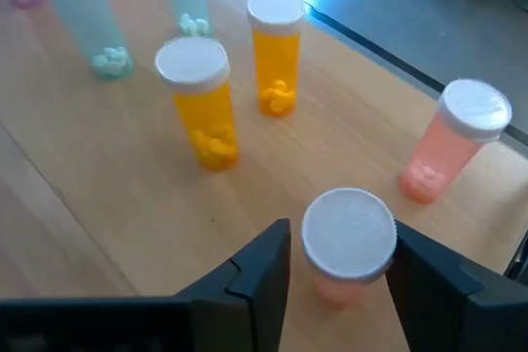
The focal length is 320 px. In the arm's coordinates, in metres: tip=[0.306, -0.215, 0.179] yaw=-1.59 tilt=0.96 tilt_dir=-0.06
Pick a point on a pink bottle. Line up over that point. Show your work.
Pink bottle: at (347, 238)
Spot straight below the gripper: (341, 229)
Offset right in the picture ≈ -0.002 m
Offset up in the picture ≈ -0.012 m
Picture right, in the arm's axes = (cos(yaw), sin(yaw)) = (cos(-1.59), sin(-1.59)) = (-0.019, -1.000)
Picture up, in the arm's axes = (-sin(yaw), cos(yaw)) = (1.000, -0.019)
Move = offset right · picture right + offset up · picture up = -0.002 · (-0.019, -1.000) + (-0.012) · (1.000, -0.019) = (-0.012, 0.002) m
Target = tip + move = (0.306, -0.215) + (-0.012, 0.002) = (0.294, -0.213) m
Length of the move = √((-0.012)² + 0.002²) = 0.012 m
Already lined up (within 0.02 m)? 0.012 < 0.02, so yes
